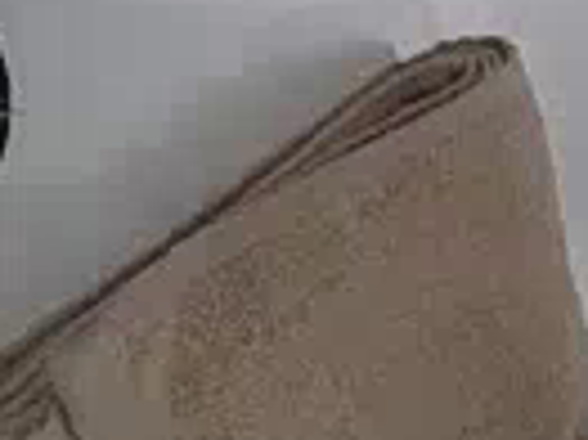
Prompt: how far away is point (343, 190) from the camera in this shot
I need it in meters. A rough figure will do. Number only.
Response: 0.27

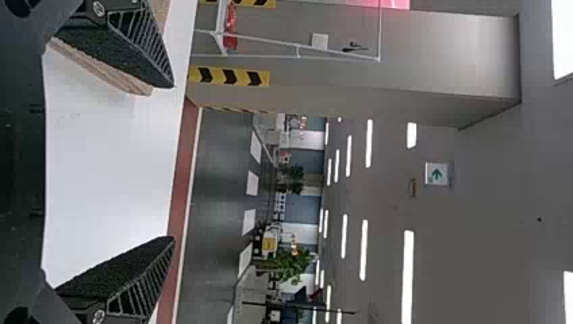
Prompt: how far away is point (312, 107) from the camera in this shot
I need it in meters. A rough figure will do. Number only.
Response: 2.74

